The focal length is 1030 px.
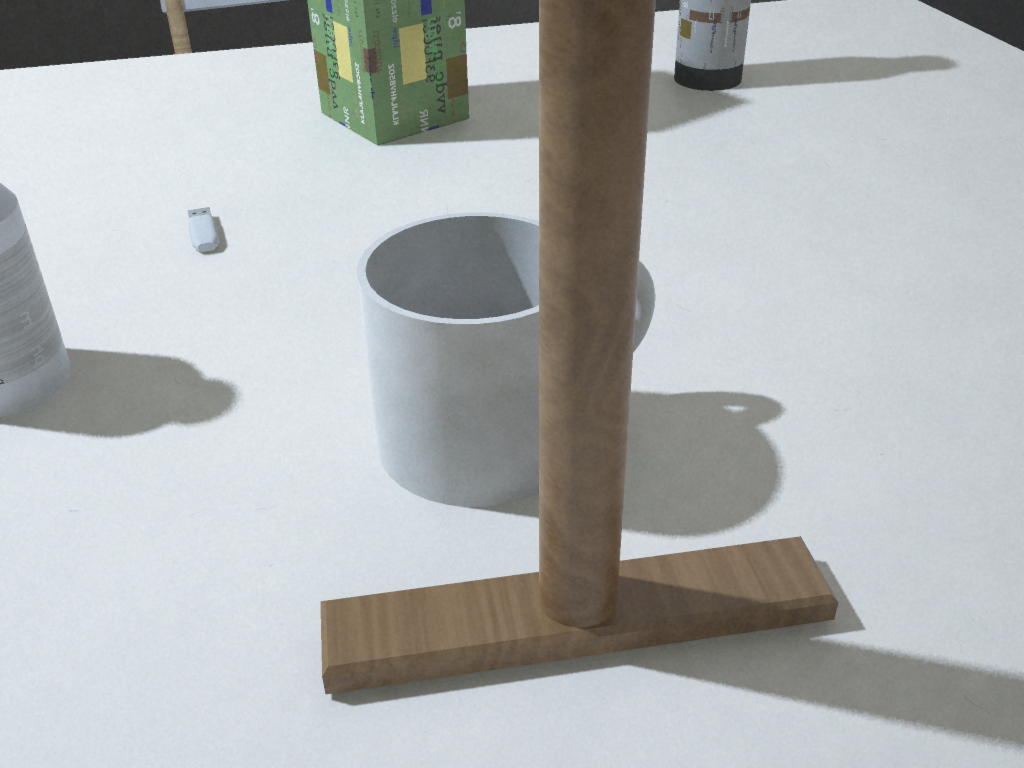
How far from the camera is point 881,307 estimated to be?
0.482 m

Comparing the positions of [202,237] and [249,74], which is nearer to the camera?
[202,237]

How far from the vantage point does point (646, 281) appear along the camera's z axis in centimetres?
39.4

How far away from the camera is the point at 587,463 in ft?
0.899

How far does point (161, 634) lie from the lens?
32.8cm

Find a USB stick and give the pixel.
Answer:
(202,229)

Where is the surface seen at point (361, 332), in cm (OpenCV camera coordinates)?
(-6.9, -2.4, 47.1)

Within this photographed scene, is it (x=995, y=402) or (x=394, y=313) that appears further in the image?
(x=995, y=402)

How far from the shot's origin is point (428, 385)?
34.6 cm

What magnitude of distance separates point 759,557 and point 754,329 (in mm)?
159

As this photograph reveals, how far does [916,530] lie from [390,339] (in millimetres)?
195

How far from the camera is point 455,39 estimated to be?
64.8 cm

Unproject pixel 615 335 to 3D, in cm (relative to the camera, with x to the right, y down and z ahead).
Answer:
(2.5, -1.2, 25.3)

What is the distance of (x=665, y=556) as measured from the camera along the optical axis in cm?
33.6

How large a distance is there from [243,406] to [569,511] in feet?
0.630

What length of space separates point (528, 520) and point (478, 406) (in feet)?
0.161

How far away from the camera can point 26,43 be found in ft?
11.410

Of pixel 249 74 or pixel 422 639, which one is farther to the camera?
pixel 249 74
